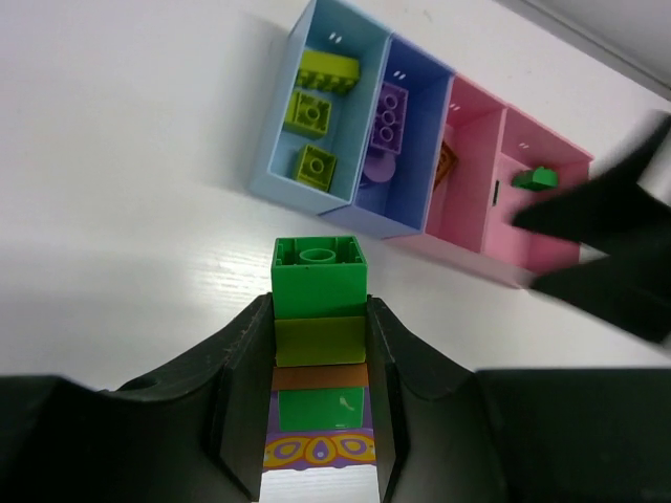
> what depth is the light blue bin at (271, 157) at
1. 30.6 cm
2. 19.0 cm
1.
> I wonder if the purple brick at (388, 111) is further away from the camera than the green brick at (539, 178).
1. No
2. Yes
1.
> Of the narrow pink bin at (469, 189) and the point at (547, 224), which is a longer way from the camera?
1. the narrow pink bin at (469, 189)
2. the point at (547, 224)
1.
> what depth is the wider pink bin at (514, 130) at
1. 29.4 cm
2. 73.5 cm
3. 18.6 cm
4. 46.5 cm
4.
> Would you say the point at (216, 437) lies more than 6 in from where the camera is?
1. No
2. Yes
1.
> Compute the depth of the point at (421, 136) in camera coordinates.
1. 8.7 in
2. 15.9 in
2.
